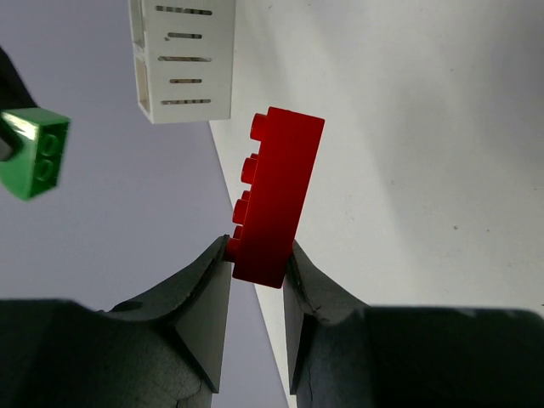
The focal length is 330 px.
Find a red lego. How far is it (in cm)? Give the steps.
Position in the image: (280, 200)
Opposite edges: (250, 281), (291, 111)
Size in pixels = sqrt((291 - 250)^2 + (281 - 111)^2) = 175 px
Physical size ≈ 6.3 cm
Depth = focal length * physical size / size in pixels = 330 * 6.3 / 175 = 11.9 cm
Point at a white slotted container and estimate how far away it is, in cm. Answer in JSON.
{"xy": [183, 59], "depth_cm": 47.9}
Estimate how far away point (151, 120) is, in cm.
50.7
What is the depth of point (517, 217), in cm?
20.5
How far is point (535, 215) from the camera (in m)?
0.196
